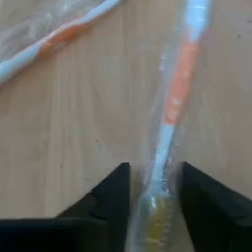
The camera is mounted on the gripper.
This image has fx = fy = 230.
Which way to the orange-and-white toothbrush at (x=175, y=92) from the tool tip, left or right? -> right
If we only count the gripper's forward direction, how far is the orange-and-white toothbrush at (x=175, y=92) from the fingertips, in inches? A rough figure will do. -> 1 inch
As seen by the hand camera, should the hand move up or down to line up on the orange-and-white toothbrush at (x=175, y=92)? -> up
